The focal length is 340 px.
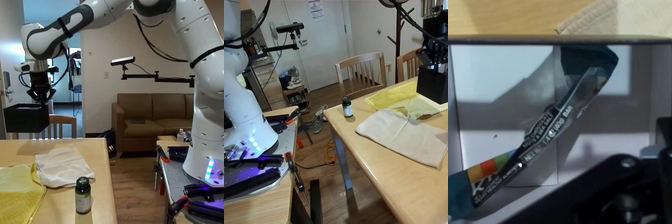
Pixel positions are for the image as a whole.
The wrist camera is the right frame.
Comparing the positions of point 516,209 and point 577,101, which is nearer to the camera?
point 577,101

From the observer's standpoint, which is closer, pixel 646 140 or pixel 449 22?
pixel 646 140

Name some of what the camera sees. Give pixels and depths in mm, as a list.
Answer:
- box (505, 113): 267 mm
- wrapped snack bar (536, 140): 211 mm

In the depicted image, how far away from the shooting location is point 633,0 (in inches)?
15.30

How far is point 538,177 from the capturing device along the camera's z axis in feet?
0.91

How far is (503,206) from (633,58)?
5.60 inches

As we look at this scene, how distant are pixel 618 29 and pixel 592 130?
0.593 ft

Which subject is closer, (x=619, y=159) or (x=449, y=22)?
(x=619, y=159)

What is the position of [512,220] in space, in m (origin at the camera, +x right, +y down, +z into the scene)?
(-0.013, 0.030, 0.096)

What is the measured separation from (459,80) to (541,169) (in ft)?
0.30

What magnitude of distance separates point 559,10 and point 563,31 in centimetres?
2.7

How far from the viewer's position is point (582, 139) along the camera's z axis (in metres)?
0.27

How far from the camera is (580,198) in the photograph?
0.10m

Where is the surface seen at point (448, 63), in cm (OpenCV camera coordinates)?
(-7.9, -3.5, 25.9)

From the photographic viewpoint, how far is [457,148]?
0.892ft

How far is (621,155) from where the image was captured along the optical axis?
12.1 cm

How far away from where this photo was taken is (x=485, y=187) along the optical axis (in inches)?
8.47

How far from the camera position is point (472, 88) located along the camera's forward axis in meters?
0.27
